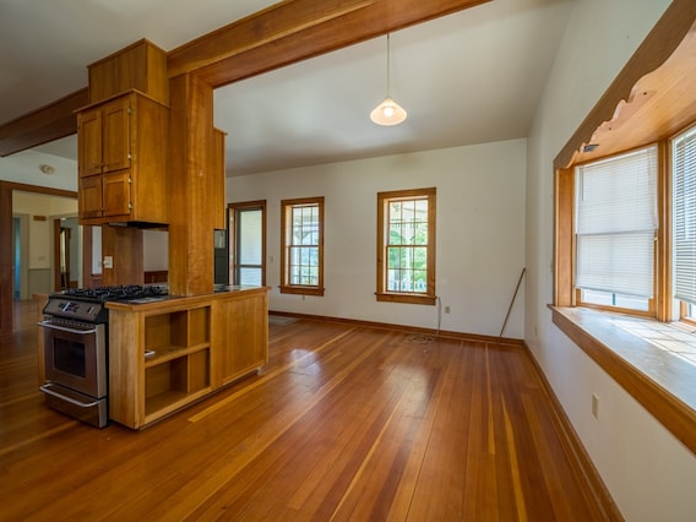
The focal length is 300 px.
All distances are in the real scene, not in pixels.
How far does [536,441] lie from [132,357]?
9.00 feet

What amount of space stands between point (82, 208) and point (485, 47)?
3.60 metres

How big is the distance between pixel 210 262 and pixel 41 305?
1.61 m

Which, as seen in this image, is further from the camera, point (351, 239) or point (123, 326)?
point (351, 239)

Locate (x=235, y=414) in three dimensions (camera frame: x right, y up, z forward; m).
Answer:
(-0.84, -1.17, 2.31)

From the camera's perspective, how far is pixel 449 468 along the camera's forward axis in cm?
168

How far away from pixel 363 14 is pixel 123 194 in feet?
7.15

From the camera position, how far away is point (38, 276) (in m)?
8.08

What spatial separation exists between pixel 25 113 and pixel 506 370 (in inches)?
248

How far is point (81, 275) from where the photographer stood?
534 centimetres

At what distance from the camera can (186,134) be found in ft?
8.22

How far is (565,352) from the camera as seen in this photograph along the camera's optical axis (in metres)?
2.06

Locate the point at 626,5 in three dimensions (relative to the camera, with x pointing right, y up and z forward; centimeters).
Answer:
(125, 114, 125)

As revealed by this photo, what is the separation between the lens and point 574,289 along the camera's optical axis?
88.2 inches

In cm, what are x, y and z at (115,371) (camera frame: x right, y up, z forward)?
(-159, -77, 214)

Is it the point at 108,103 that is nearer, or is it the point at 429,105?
the point at 108,103

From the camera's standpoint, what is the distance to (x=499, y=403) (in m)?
2.40

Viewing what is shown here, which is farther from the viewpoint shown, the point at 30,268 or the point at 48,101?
the point at 30,268

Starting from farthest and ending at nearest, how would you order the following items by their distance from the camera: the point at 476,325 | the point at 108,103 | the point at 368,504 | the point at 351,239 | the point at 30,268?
1. the point at 30,268
2. the point at 351,239
3. the point at 476,325
4. the point at 108,103
5. the point at 368,504

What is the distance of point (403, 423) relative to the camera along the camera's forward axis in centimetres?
215

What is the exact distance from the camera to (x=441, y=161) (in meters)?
4.48

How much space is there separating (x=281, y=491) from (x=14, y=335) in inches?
210

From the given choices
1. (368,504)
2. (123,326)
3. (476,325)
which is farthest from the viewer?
(476,325)
